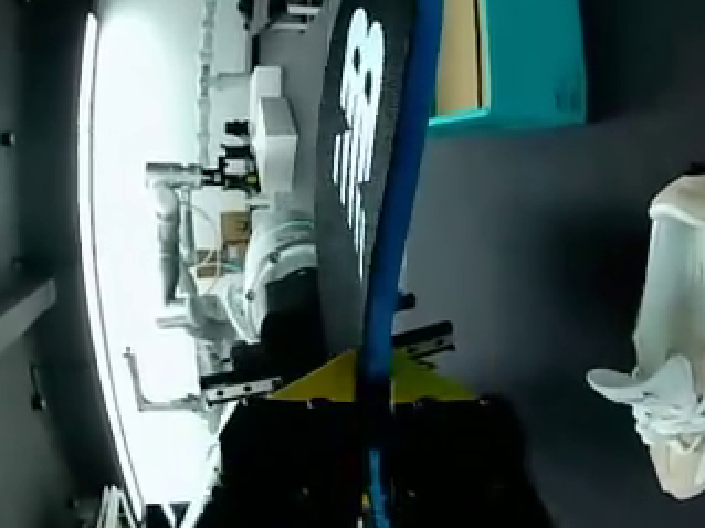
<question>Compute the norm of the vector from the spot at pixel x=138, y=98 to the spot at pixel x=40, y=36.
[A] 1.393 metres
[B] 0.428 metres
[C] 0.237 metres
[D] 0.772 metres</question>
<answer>A</answer>
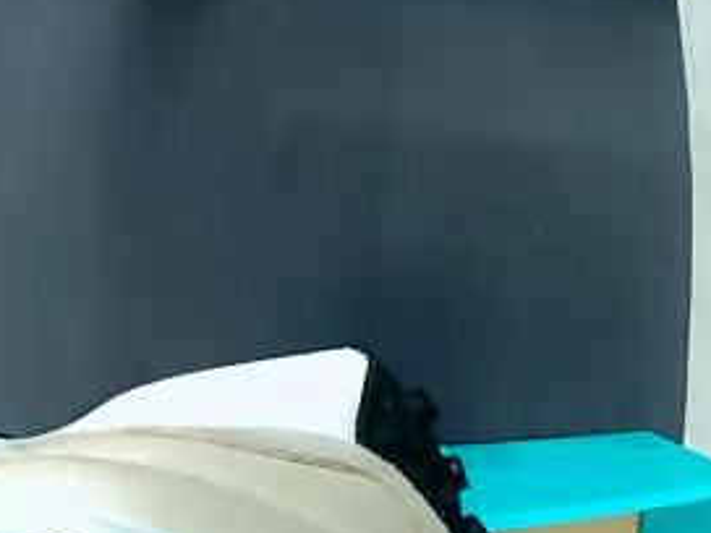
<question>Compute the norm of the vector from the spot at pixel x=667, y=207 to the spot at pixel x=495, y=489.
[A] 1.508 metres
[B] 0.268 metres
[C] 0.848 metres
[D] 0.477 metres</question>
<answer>B</answer>
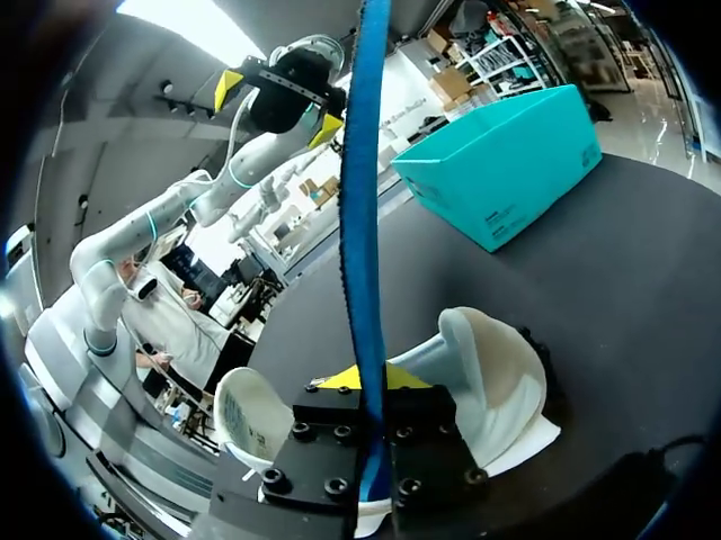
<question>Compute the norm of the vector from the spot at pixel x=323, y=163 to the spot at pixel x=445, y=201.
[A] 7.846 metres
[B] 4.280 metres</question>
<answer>B</answer>
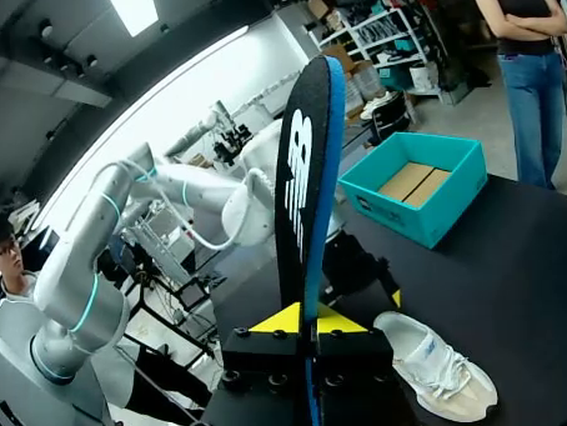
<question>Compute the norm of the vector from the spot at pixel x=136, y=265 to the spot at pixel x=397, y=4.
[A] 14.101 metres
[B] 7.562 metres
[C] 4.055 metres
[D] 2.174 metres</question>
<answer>C</answer>
